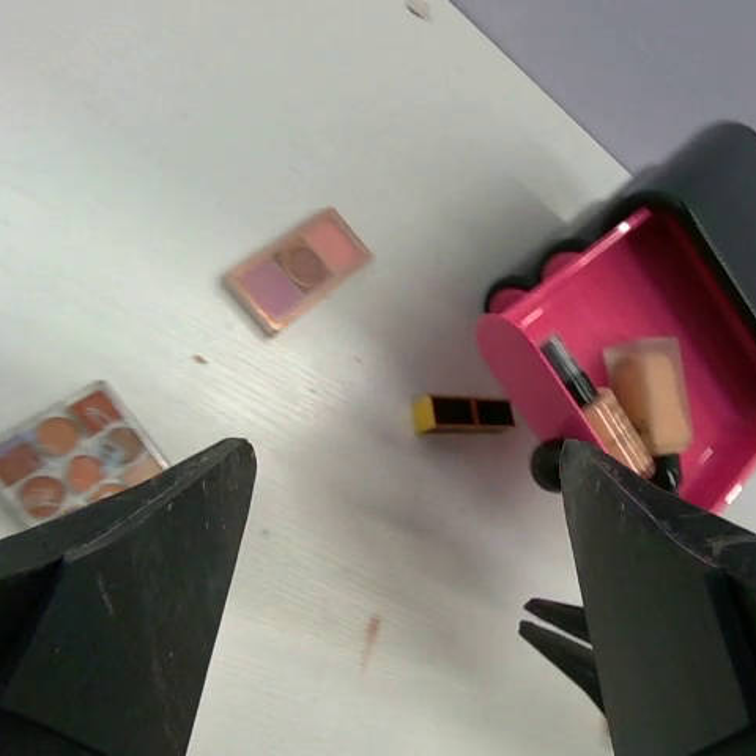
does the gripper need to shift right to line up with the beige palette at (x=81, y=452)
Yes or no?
no

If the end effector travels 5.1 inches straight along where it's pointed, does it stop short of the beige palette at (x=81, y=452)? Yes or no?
no

